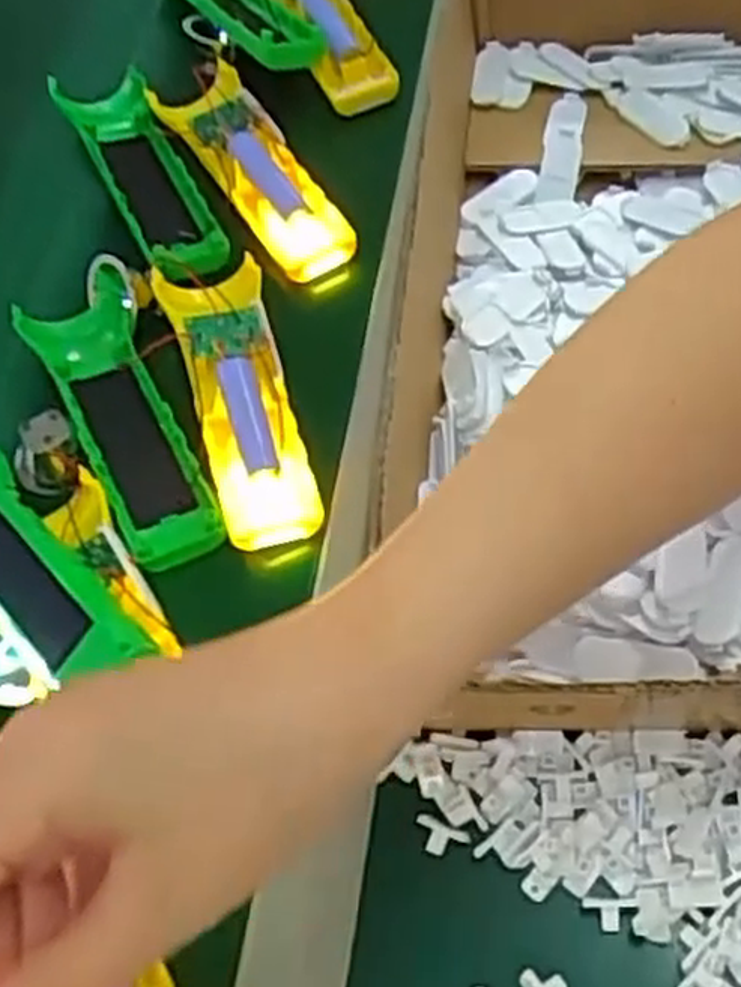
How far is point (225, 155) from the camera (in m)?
0.580
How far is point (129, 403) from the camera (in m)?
0.502
